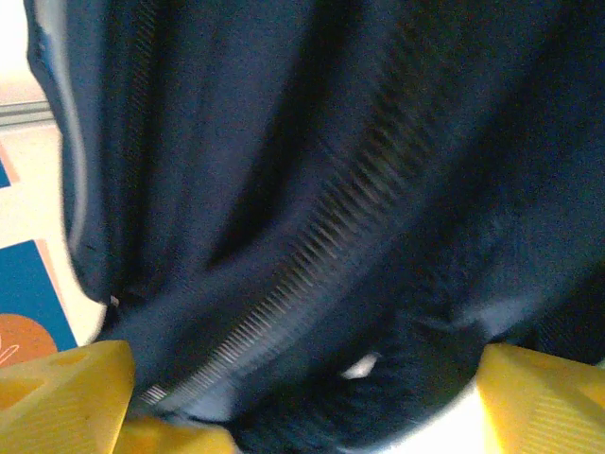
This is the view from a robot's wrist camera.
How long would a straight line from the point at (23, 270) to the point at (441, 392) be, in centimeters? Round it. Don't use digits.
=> Seventy-eight centimetres
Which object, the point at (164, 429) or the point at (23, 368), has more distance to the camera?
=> The point at (164, 429)
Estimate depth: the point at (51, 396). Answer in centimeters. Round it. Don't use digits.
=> Seven centimetres
